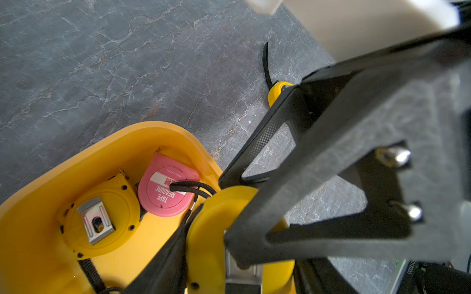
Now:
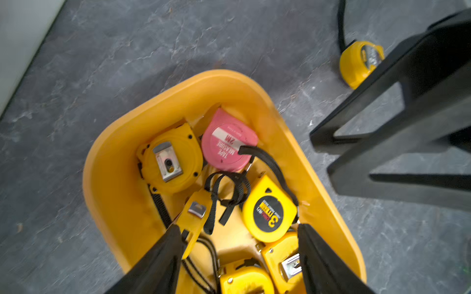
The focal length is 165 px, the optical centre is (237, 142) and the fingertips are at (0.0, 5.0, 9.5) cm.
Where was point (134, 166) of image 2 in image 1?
[54, 231]
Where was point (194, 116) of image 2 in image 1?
[130, 164]
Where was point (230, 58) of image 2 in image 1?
[167, 102]
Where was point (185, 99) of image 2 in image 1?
[115, 151]
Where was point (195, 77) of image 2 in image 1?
[122, 131]
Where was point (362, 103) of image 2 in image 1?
[259, 144]
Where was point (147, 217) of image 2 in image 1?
[71, 289]
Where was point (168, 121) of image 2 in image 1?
[98, 174]
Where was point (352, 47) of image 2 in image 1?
[275, 87]
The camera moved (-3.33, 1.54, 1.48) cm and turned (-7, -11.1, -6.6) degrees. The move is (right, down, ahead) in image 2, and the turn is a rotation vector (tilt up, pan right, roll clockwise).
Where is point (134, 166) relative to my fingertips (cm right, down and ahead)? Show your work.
Same point in image 1: (54, 231)
Lens distortion: small
Without the rotation = (54, 231) rotated by (7, 11.1, 6.6) degrees = (113, 179)
Parallax in x = 113 - 134 = -21 px
Pixels from centre = 113 - 237 = -124 px
Depth = (focal length × move right - pixels from centre × move ahead) / parallax = (165 × (-3.33) - (-124) × 1.48) / (-21) = (-549.45 - (-183.52)) / (-21) = -365.93 / (-21) = 17.4 cm
Right of the camera = (x - centre x) × depth / focal length = (134 - 237) × 17.4 / 165 = -10.9 cm
Down from the camera = (y - centre y) × depth / focal length = (166 - 142) × 17.4 / 165 = 2.5 cm
From the fingertips = (right, down, depth) - fingertips = (-10.9, 2.5, 17.4) - (0.0, 5.0, 9.5) = (-10.9, -2.5, 7.9) cm
Would closing now pinch that exact spot? no
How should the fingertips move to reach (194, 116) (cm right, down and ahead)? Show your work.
Same point in image 1: (130, 164)
Lens distortion: small
Without the rotation = (130, 164) rotated by (7, 11.1, 6.6) degrees = (171, 133)
Parallax in x = 171 - 194 = -23 px
Pixels from centre = 171 - 237 = -66 px
Depth = (focal length × move right - pixels from centre × move ahead) / parallax = (165 × (-3.33) - (-66) × 1.48) / (-23) = (-549.45 - (-97.68)) / (-23) = -451.77 / (-23) = 19.6 cm
Right of the camera ≈ -5.2 cm
Down from the camera ≈ -2.9 cm
From the fingertips = (right, down, depth) - fingertips = (-5.2, -2.9, 19.6) - (0.0, 5.0, 9.5) = (-5.2, -7.9, 10.1) cm
Would closing now pinch that exact spot? no
